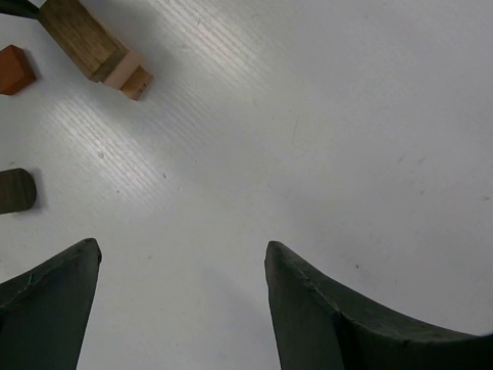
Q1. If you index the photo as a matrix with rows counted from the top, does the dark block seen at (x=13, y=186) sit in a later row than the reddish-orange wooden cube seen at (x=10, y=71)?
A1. yes

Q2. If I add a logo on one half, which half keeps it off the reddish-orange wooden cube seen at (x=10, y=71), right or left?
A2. right

